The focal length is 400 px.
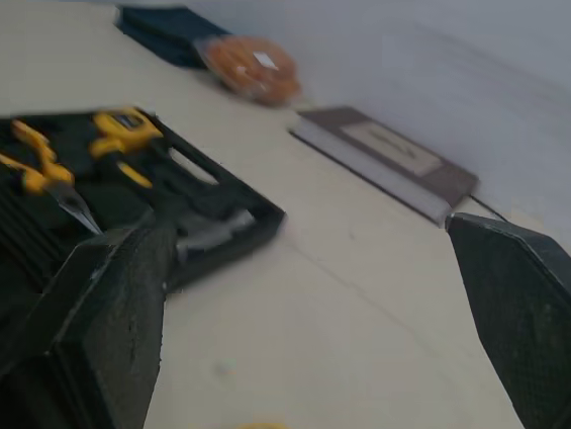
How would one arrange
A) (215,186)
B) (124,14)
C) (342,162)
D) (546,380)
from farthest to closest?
(124,14), (342,162), (215,186), (546,380)

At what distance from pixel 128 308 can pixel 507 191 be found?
2.146 ft

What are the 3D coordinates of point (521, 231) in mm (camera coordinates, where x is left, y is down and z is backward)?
(-45, 3, -75)

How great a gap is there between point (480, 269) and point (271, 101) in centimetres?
61.5

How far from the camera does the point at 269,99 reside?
65.5 cm

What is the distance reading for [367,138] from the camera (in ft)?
1.970

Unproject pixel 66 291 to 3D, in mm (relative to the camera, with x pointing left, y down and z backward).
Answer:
(33, 12, -60)

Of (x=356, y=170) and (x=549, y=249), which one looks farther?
(x=356, y=170)

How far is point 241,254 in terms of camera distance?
1.043 ft

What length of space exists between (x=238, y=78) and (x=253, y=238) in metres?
0.384

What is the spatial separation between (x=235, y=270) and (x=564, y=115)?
51.6cm

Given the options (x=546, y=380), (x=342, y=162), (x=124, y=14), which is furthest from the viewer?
(x=124, y=14)

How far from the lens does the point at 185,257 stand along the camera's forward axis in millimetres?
281

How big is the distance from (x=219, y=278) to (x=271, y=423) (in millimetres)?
116

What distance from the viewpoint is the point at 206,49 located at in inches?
25.38

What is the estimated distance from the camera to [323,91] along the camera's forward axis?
2.408ft

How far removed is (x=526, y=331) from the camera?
2.76 inches

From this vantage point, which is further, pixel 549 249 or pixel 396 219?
pixel 396 219

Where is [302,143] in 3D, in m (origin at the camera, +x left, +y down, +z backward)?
(-0.025, -0.105, -0.590)

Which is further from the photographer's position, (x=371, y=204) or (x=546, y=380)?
(x=371, y=204)

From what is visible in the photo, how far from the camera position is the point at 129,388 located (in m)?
0.068

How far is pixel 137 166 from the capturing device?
0.351 meters

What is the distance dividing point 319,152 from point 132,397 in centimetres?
53.4
